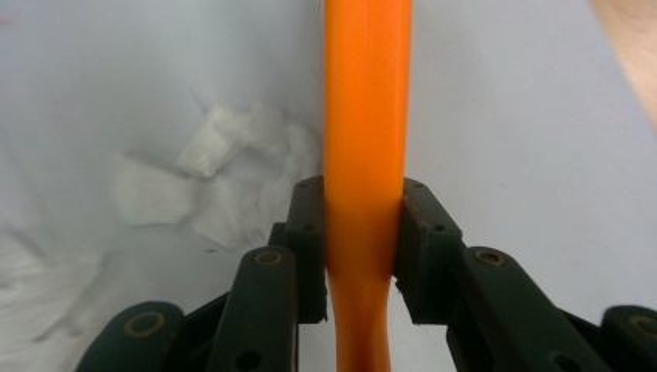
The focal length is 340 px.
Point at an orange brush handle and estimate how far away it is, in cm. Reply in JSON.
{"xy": [368, 24], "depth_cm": 7.9}
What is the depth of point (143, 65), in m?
0.15
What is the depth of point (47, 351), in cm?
14.2
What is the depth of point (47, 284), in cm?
13.9
